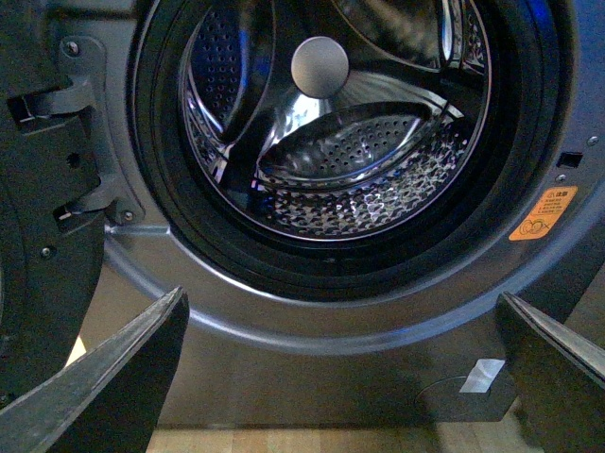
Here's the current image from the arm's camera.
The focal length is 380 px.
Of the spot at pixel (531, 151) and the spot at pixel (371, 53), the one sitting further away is the spot at pixel (371, 53).
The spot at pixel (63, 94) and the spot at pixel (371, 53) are 57.2 cm apart.
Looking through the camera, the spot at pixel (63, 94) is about 27.9 cm away.
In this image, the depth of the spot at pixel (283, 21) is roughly 65.1 cm.
